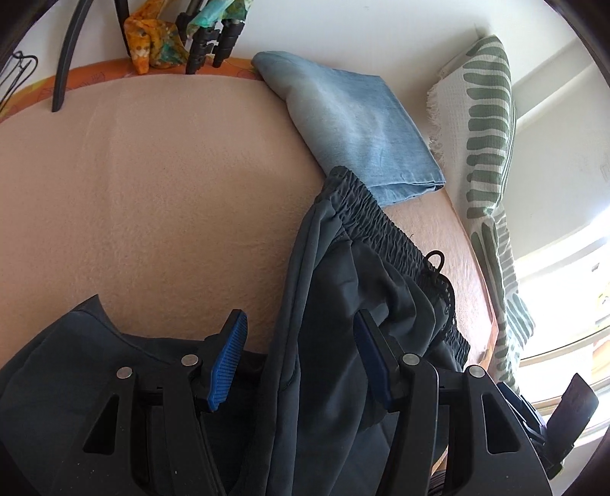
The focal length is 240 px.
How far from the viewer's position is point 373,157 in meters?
0.227

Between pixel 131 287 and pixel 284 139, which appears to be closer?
pixel 131 287

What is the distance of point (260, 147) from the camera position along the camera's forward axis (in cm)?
19.5

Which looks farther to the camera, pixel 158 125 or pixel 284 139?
pixel 284 139

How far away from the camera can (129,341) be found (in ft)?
0.305

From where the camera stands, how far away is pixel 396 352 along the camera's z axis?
0.079 m

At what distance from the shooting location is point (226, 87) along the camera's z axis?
206 millimetres

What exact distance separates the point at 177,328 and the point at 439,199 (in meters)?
0.440

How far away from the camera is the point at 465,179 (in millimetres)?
457

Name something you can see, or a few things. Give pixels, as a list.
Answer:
- window (564, 275)

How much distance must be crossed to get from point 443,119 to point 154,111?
59.9cm

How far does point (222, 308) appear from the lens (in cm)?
13.4

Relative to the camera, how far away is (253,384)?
11.9 cm

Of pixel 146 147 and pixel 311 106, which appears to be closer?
pixel 146 147

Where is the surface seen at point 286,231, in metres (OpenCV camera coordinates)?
(-0.011, -0.016, 0.177)

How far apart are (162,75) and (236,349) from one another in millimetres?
279

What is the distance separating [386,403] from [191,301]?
0.376 ft

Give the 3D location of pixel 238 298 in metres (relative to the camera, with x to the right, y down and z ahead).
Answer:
(-0.039, 0.028, 0.141)
